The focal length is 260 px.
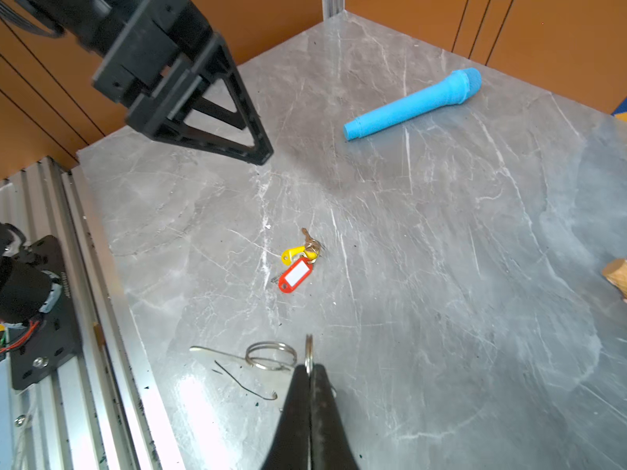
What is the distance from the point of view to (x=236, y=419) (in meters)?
0.262

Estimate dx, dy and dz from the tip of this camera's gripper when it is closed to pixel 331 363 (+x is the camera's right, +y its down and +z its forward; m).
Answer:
(0.021, 0.077, 0.181)

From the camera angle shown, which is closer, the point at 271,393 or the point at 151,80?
the point at 151,80

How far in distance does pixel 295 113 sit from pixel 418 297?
0.367 m

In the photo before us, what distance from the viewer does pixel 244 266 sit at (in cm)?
34.2

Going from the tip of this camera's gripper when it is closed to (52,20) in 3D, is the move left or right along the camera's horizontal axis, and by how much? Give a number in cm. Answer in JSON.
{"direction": "left", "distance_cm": 13.5}

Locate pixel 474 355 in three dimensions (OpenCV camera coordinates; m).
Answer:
(0.160, 0.112, 0.268)

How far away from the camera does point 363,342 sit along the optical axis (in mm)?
284

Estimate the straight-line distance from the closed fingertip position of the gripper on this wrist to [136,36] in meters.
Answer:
0.170

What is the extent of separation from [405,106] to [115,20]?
0.386 meters

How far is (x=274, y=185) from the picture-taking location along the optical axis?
404 millimetres

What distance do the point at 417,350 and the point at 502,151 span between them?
0.308 meters

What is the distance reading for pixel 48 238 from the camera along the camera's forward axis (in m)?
0.391

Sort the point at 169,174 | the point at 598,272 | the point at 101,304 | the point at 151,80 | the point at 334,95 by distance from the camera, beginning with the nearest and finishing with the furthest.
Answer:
the point at 151,80 < the point at 598,272 < the point at 101,304 < the point at 169,174 < the point at 334,95

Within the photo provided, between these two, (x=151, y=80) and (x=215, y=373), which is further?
(x=215, y=373)

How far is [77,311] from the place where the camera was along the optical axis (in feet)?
1.107

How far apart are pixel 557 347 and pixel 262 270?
31.7 centimetres

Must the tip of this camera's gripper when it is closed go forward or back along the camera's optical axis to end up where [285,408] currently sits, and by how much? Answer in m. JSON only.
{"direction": "back", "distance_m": 0.022}

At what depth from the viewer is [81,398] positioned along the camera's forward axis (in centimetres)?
28.7

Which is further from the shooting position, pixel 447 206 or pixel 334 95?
pixel 334 95

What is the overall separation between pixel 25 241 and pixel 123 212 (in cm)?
14.5

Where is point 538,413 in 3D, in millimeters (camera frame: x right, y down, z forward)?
(200, 148, 242)

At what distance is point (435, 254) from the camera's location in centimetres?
32.4

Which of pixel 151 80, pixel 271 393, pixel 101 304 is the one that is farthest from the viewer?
pixel 101 304

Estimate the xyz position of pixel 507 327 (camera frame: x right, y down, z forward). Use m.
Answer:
(0.199, 0.089, 0.277)

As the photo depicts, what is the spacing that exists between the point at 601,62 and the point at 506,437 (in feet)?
1.613

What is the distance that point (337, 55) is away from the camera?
1.871ft
